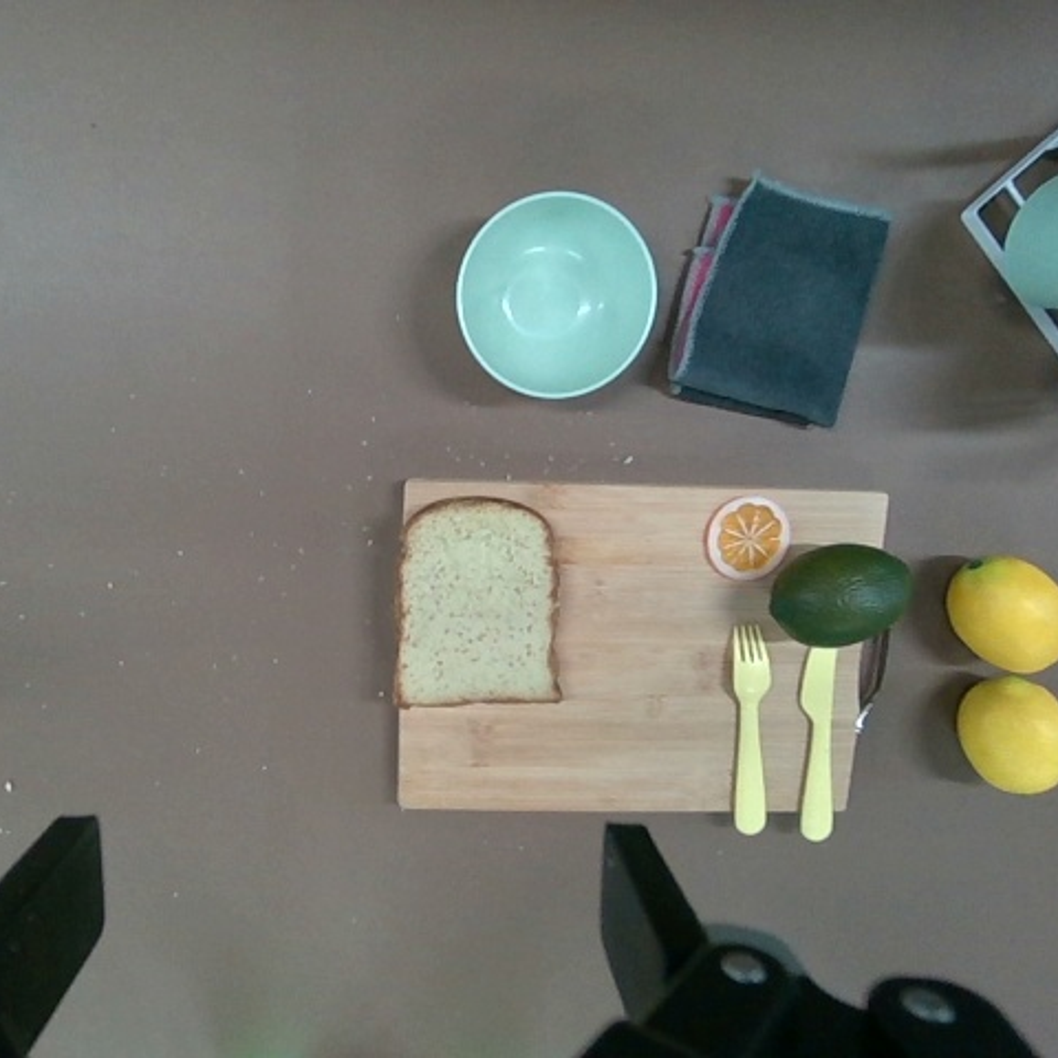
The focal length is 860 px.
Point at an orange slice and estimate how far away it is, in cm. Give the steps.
Location: (750, 534)
Edge pixels: (706, 537), (790, 537)
Size in the image = 790 - 706 = 84 px
Physical size: about 5.7 cm
Depth = focal length * physical size / size in the image = 860 * 5.7 / 84 = 58.4 cm
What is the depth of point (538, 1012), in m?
0.661
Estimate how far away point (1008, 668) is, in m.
0.574
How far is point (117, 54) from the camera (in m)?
0.527
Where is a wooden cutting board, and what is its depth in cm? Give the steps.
Location: (638, 737)
Edge pixels: (638, 809), (646, 487)
Size in the image = sqrt((646 - 638)^2 + (809 - 487)^2) = 322 px
Physical size: about 23.4 cm
Depth = focal length * physical size / size in the image = 860 * 23.4 / 322 = 62.5 cm
